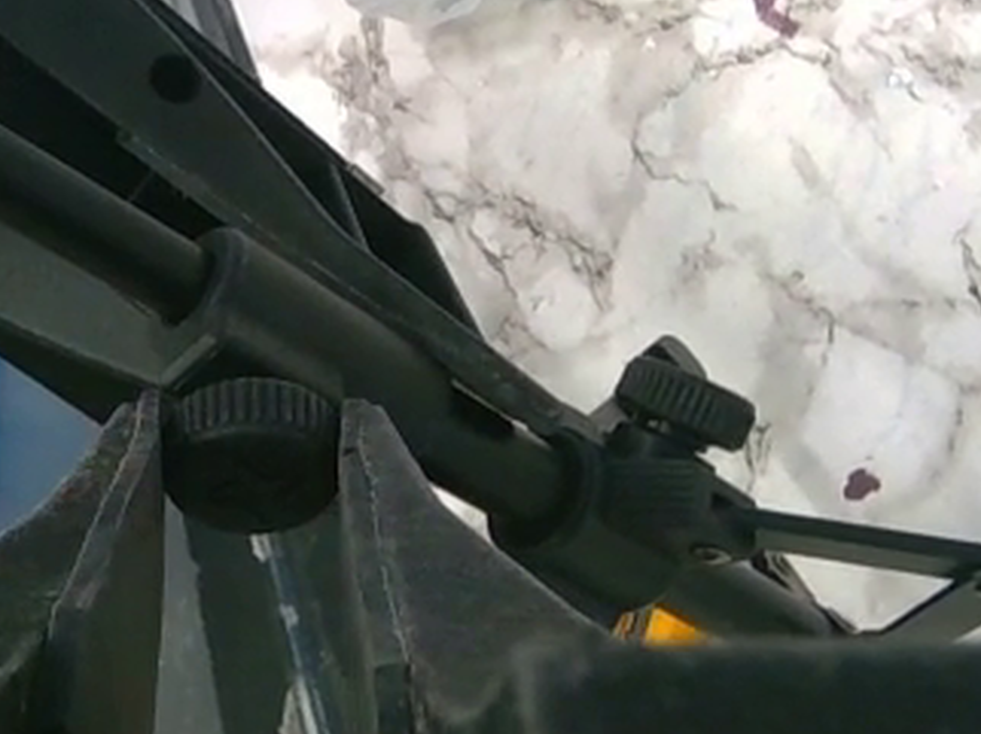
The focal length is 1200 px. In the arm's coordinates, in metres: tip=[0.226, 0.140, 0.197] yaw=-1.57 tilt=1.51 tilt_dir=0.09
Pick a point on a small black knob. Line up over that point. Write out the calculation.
Small black knob: pixel (254, 443)
Where the gripper would land: (605, 523)
Offset right in the picture ≈ 0.008 m, ignoring height (the point only appears left of the landing spot because of the viewpoint)
Offset up in the picture ≈ -0.007 m, ignoring height (the point only appears above the landing spot because of the viewpoint)
Picture right, in the arm's axes = (cos(yaw), sin(yaw)) = (cos(-1.57), sin(-1.57)) = (0.001, -1.000)
Picture up, in the arm's axes = (-sin(yaw), cos(yaw)) = (1.000, 0.001)
Move = offset right * picture right + offset up * picture up = 0.008 * (0.001, -1.000) + (-0.007) * (1.000, 0.001) = (-0.007, -0.008) m
New position = tip + move = (0.226, 0.140) + (-0.007, -0.008) = (0.219, 0.132) m
Length of the move = sqrt((-0.007)^2 + (-0.008)^2) = 0.011 m
Already lined up (within 0.02 m)? 0.011 < 0.02, so yes
